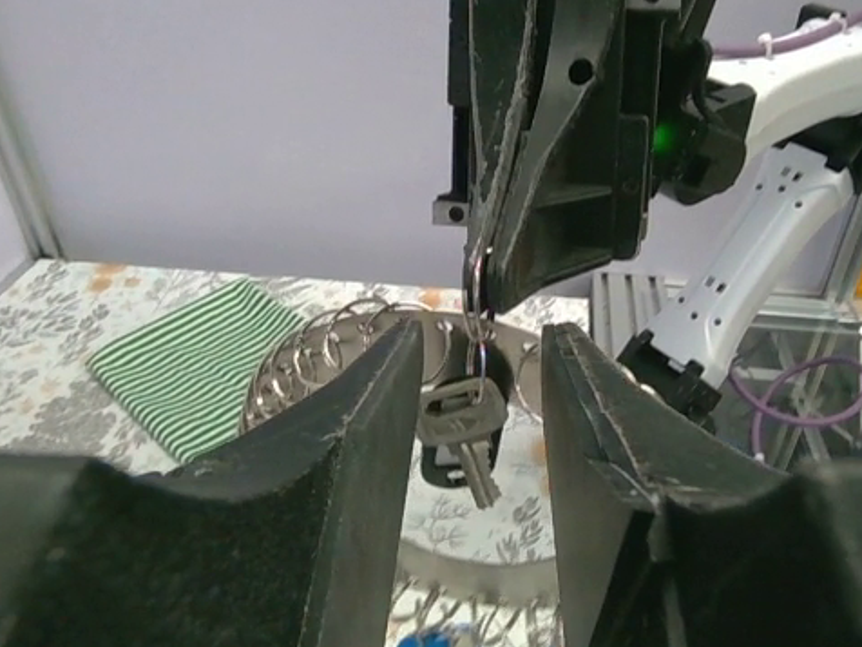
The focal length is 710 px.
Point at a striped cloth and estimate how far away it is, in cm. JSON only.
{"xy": [178, 374], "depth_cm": 71.9}
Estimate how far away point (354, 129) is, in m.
0.822
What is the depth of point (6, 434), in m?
0.661
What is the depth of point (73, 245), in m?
0.948
